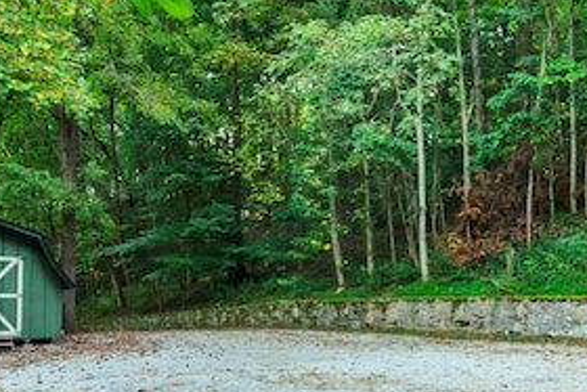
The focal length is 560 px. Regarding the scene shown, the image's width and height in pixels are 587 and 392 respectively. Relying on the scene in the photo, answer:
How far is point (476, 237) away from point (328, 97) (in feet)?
14.0

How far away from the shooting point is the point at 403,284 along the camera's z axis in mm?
12453

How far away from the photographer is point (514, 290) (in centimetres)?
1007

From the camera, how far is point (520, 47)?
14133 millimetres

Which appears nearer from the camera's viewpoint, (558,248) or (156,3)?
(156,3)

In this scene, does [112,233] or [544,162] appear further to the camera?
[112,233]

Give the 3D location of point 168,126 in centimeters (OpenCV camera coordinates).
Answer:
(-344, -185, 1676)

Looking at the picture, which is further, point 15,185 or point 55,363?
point 15,185

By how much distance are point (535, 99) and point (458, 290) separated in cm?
481

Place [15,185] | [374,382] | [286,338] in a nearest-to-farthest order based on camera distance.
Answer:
[374,382], [286,338], [15,185]

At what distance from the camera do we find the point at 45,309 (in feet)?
35.9

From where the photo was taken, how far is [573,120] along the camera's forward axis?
11526 millimetres

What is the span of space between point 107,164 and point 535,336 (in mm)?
15341

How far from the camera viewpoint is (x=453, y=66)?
12131mm

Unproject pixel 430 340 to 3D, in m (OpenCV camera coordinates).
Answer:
(2.38, 2.50, 9.28)

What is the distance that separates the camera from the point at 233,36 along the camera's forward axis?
53.7 ft

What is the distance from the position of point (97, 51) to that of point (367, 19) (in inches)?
241

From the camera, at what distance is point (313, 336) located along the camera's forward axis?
10.5 metres

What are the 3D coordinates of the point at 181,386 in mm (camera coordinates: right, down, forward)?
(-1117, 1966, 5687)

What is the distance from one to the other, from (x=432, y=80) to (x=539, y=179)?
126 inches

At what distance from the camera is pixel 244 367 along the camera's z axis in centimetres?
676

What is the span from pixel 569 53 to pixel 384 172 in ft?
16.3

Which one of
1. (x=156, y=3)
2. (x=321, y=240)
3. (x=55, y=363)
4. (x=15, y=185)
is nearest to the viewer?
(x=156, y=3)
